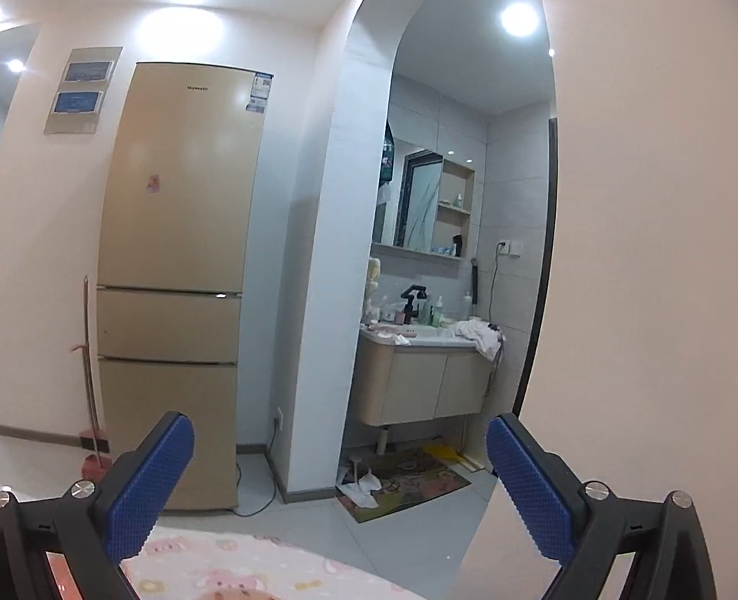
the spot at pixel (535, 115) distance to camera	69.9 inches
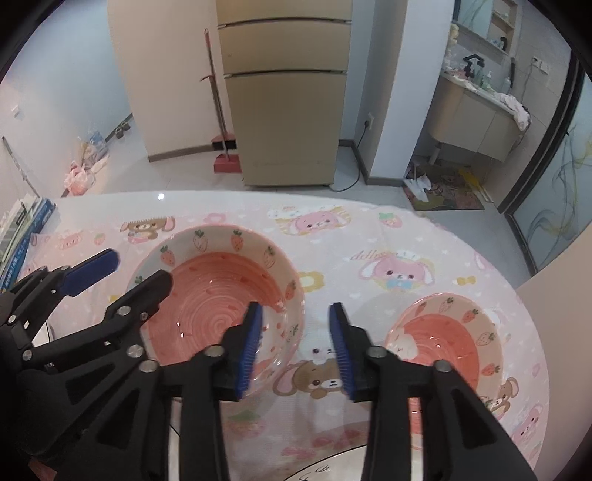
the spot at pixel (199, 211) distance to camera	10.6 inches
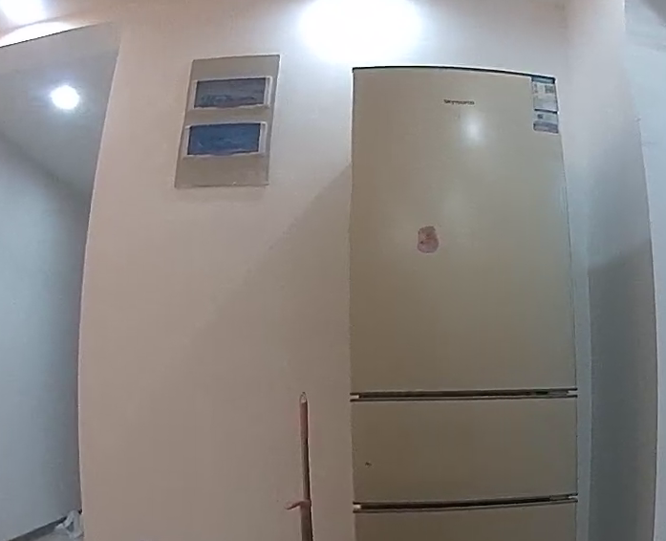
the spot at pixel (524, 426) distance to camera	48.1 inches
